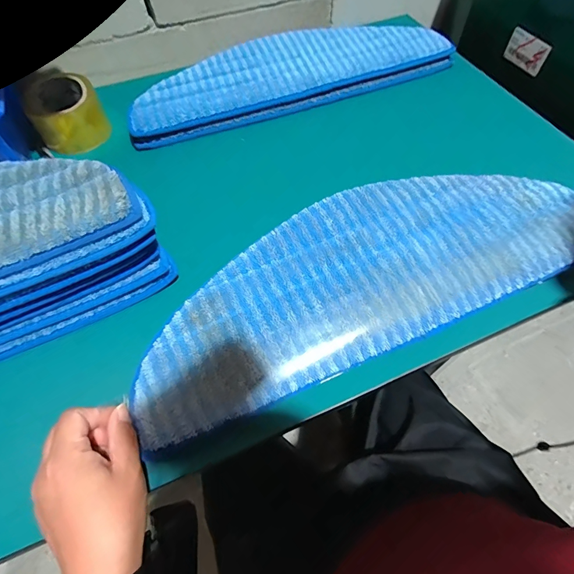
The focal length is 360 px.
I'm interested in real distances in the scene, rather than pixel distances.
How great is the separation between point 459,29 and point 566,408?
1.030m

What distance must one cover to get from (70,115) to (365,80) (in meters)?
0.420

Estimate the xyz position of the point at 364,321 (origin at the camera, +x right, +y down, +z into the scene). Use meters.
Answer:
(0.068, 0.030, 0.315)

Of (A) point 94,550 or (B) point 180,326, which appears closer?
(A) point 94,550

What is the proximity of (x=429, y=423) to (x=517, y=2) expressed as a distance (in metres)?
0.728

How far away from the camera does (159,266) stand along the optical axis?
364 millimetres

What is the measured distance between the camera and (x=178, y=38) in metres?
0.570

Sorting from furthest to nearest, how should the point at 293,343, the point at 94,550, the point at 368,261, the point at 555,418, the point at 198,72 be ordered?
1. the point at 555,418
2. the point at 198,72
3. the point at 368,261
4. the point at 293,343
5. the point at 94,550

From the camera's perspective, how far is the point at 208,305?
0.319 m

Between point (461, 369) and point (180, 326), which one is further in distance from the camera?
point (461, 369)

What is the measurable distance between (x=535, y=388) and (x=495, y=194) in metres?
0.938

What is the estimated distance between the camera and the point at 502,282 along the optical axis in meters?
0.338

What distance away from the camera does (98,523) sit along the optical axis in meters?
0.225

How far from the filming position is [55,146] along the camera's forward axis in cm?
48.8

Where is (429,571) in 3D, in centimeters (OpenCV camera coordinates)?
(9.2, 18.4, 23.2)

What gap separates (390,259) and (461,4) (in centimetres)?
67.9

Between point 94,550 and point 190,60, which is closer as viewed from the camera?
point 94,550

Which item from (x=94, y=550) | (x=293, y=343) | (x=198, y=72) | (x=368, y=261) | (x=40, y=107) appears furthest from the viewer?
(x=198, y=72)

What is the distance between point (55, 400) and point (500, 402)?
1114mm

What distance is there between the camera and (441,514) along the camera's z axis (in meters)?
0.306

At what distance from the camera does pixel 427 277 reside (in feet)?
1.091

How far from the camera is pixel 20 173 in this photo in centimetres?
32.6

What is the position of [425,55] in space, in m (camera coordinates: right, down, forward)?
(0.219, -0.367, 0.566)
